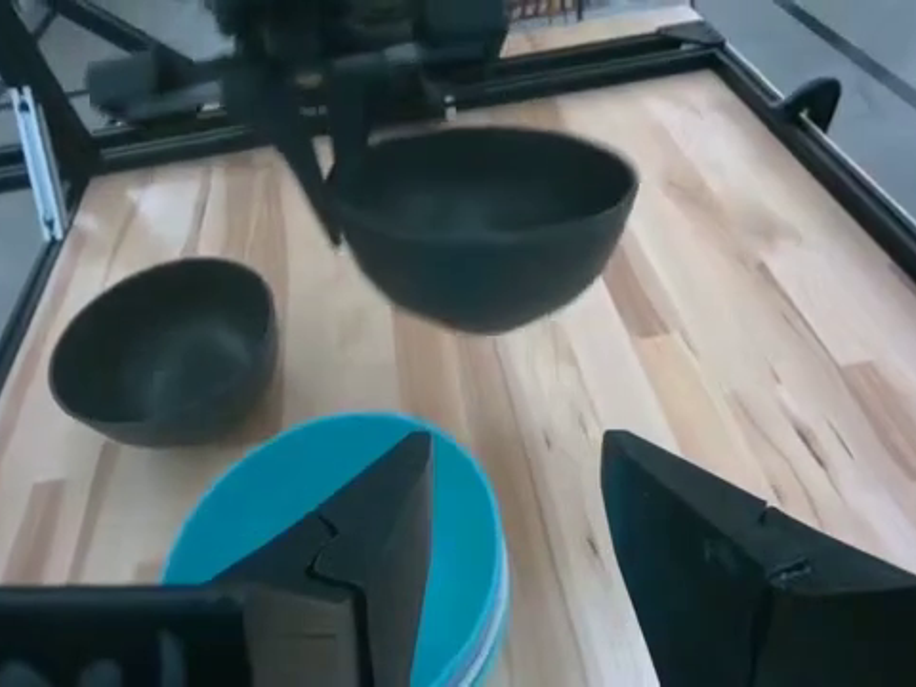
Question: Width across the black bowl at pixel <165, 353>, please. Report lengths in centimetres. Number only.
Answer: 15.0

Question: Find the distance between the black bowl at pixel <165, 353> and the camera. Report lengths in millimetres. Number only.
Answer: 462

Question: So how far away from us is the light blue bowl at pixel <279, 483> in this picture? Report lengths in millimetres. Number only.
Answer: 318

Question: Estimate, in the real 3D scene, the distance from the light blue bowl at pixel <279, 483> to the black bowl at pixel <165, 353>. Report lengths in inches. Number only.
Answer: 8.0

